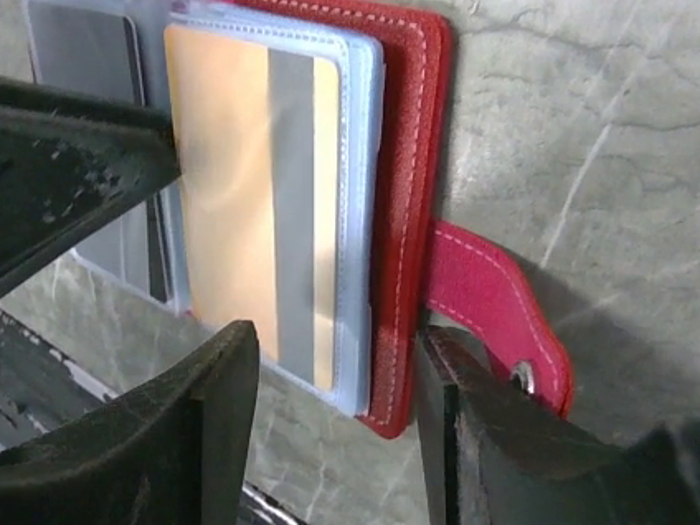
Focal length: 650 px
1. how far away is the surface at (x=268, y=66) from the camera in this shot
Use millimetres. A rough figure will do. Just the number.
139
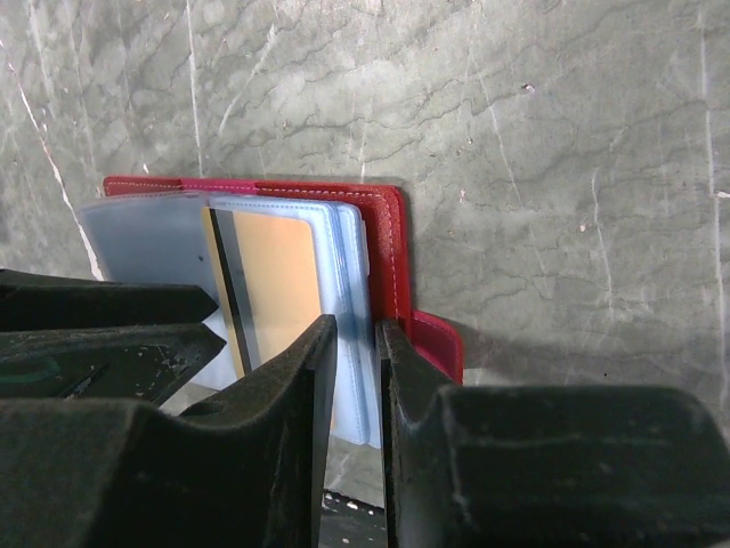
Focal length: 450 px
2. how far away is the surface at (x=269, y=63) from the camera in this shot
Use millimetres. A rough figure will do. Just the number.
142
